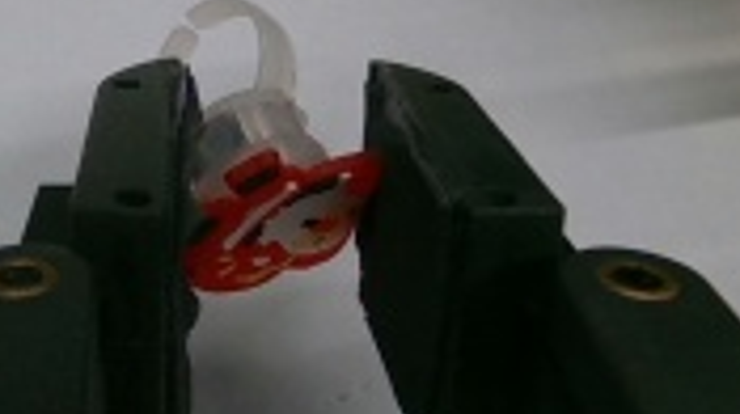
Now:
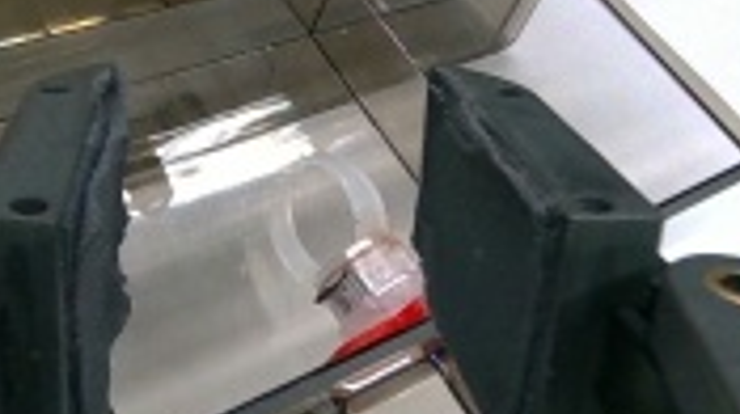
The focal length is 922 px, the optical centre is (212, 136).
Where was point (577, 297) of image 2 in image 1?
on the gripper
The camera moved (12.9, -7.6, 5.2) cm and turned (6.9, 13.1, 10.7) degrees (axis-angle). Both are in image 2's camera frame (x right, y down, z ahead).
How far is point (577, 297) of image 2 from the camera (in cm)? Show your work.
Same point in image 1: it moves with the camera, so can't triangulate
Depth ≈ 7.4 cm
